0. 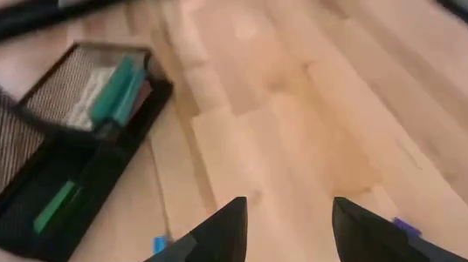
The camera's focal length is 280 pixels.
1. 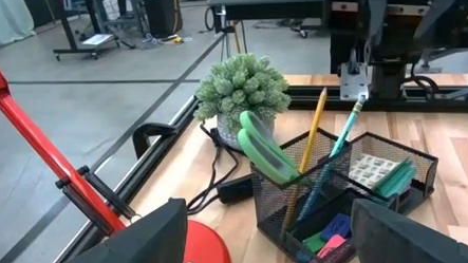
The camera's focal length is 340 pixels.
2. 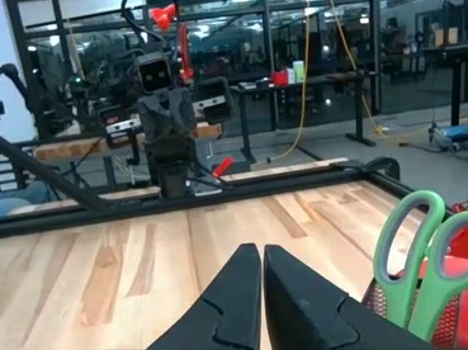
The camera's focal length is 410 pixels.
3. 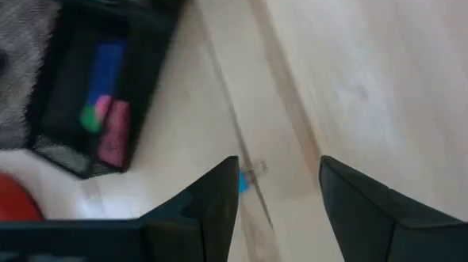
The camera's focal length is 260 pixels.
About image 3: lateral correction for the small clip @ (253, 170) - 1.2 cm to the left.
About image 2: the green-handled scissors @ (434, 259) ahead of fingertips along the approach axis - 12.8 cm.
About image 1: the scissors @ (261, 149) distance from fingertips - 20.2 cm.
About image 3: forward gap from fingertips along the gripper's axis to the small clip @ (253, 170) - 5.0 cm.
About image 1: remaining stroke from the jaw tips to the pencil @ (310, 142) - 26.3 cm.
